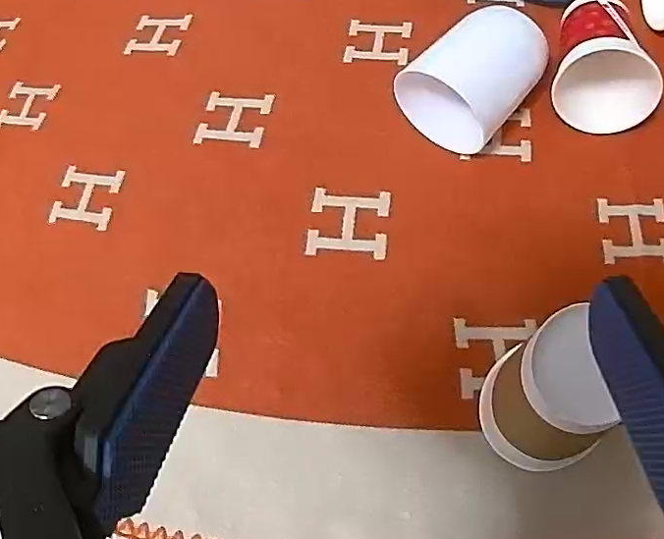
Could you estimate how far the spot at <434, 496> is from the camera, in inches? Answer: It's 11.7 in away.
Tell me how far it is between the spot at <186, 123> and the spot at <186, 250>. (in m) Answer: Best guess: 0.099 m.
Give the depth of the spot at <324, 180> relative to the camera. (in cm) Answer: Depth: 38.1 cm.
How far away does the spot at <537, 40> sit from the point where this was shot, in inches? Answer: Roughly 14.1 in.
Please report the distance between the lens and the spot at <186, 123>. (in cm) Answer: It's about 40.8 cm away.
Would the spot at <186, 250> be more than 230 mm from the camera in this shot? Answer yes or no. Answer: yes
